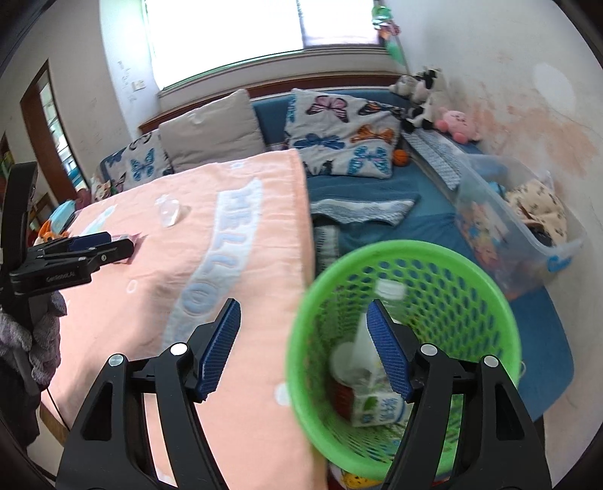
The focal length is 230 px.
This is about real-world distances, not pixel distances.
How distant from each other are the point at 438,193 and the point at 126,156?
177.1 cm

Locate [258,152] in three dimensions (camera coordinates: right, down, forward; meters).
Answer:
(-0.240, -0.483, 1.158)

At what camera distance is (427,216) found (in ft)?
2.443

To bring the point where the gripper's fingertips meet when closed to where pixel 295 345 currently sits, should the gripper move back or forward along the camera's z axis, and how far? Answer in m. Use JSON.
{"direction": "forward", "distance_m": 0.070}

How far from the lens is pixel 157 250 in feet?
1.139

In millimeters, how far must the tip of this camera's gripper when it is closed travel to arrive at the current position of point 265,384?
116

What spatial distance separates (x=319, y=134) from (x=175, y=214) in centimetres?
87.9

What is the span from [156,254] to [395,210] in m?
0.731

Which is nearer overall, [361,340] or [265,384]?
[265,384]

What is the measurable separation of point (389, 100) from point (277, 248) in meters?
1.187

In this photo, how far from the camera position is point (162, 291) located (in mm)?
282

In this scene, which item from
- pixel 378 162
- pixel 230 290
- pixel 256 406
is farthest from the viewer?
pixel 378 162

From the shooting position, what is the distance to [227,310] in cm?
10.0

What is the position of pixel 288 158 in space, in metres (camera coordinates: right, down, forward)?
(-0.034, -0.193, 0.508)

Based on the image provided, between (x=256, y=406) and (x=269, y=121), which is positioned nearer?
(x=256, y=406)

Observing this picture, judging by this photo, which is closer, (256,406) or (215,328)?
(215,328)

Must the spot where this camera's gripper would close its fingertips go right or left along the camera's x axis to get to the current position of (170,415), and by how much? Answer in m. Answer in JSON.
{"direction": "left", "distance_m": 0.037}

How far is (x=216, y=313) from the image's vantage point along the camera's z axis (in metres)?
0.250

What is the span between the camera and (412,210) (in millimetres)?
782

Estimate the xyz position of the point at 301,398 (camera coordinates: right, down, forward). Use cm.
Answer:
(-0.2, 13.2, 16.5)

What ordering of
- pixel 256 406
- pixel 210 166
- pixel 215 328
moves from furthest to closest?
1. pixel 210 166
2. pixel 256 406
3. pixel 215 328

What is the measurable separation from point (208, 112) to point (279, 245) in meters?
1.106

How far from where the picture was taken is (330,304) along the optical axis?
10.56 inches

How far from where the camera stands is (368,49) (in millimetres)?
1332

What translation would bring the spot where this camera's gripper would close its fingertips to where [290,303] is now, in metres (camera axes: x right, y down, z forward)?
(-0.015, 0.028, 0.116)

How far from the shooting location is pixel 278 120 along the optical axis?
112.0cm

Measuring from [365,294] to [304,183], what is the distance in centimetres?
24.0
